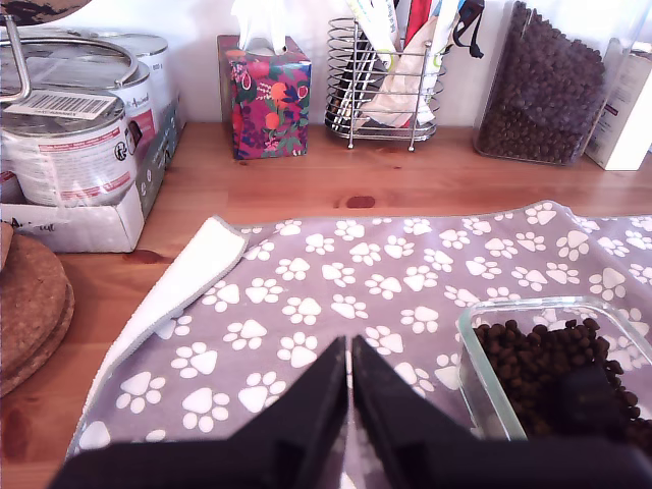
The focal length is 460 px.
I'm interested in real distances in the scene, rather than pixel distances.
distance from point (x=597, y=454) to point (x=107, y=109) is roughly 42.6cm
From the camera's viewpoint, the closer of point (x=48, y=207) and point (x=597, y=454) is point (x=597, y=454).
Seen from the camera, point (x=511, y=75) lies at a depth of 58.3cm.
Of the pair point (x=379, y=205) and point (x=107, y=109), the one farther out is point (x=379, y=205).
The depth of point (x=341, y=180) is 57.2cm.
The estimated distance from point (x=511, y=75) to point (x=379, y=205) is 24.5cm.
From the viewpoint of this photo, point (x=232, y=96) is 54.2cm away.
